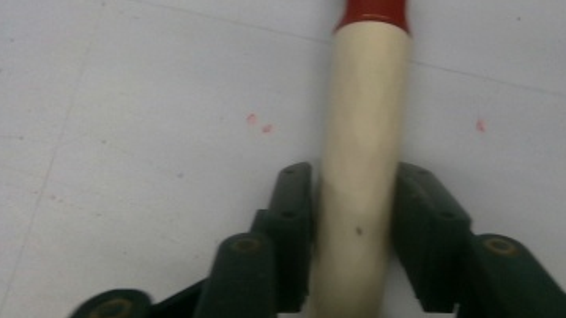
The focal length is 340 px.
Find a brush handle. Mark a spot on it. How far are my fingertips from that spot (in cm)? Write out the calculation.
Where the fingertips would meet: pixel (351, 202), depth ≈ 11.2 cm
Brush handle: pixel (361, 136), depth ≈ 8.4 cm
Forward = object depth - fingertip depth = 8.4 - 11.2 = -2.8 cm
Right of the fingertips ≈ 0.0 cm
Down from the fingertips ≈ -1.8 cm
Total distance = √(forward² + right² + down²) = √((-2.8)² + 0.0² + (-1.8)²) = 3.3 cm
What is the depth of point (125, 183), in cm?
11.2
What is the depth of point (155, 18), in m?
0.12
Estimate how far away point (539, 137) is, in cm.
11.4
